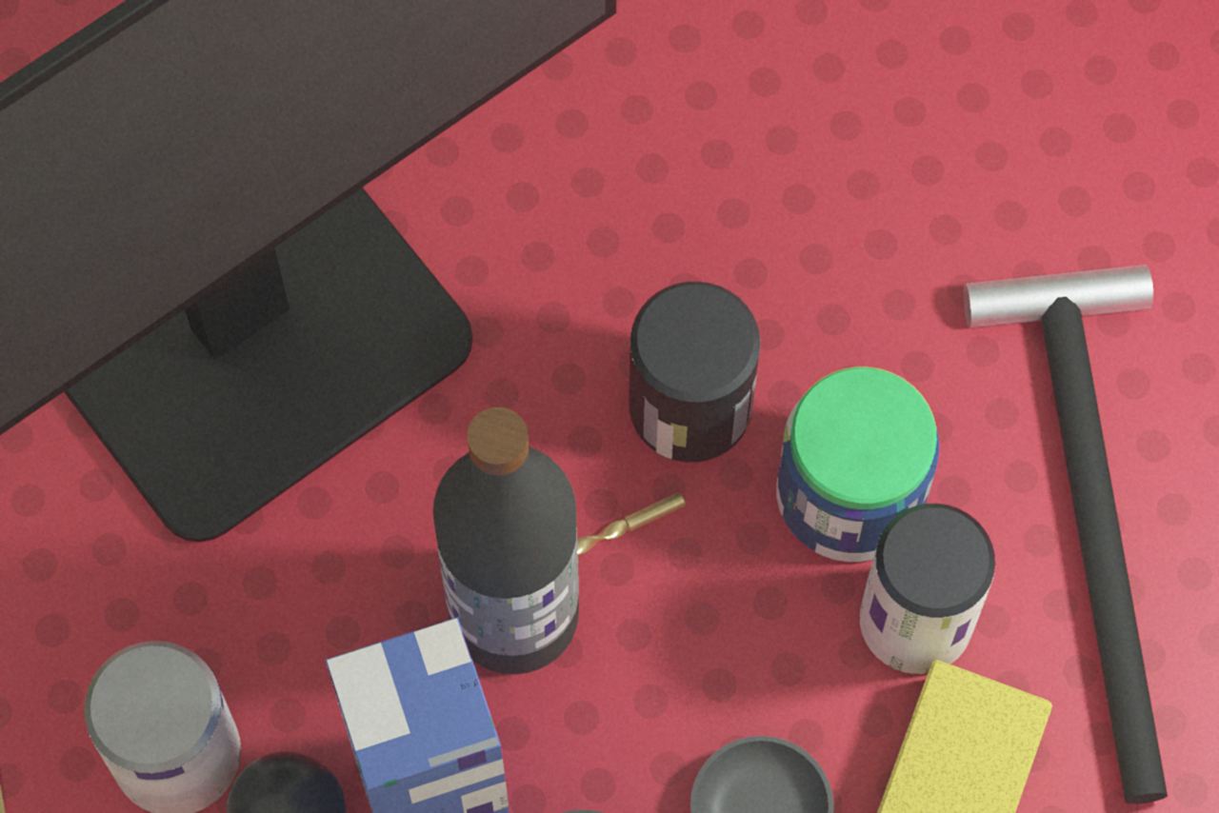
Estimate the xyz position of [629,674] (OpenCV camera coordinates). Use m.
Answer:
(0.012, 0.156, 1.825)

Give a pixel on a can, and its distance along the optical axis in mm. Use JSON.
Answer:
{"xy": [926, 586], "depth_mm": 1716}

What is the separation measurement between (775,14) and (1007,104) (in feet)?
0.511

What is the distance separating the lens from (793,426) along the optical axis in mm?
1769

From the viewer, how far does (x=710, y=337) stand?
1.780 meters

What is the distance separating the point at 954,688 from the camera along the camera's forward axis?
1.780 meters

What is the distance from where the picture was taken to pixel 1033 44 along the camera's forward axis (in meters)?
1.969

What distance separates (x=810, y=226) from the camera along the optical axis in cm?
192.5

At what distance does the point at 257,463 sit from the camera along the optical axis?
1.860 m

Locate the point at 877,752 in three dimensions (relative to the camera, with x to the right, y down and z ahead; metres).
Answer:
(0.154, 0.199, 1.809)

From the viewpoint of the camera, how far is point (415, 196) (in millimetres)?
1931

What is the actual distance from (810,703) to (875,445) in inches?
6.42

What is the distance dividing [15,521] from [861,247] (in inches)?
21.05

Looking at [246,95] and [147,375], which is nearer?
[246,95]

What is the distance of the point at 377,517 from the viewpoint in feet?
6.097

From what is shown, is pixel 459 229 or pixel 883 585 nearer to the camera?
pixel 883 585

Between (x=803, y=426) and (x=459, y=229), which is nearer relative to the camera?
(x=803, y=426)

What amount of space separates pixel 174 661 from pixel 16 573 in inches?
7.00
